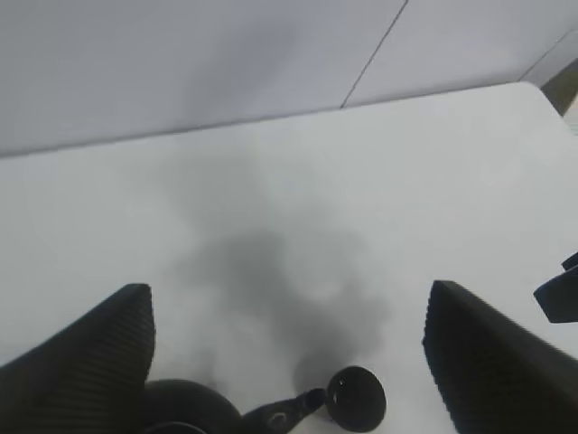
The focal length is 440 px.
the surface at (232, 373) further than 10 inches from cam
yes
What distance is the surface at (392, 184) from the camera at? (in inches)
22.8 inches
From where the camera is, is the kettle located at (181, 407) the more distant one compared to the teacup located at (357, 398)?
no
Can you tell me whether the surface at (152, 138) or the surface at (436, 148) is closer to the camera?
the surface at (152, 138)
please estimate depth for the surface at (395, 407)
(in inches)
16.8 inches
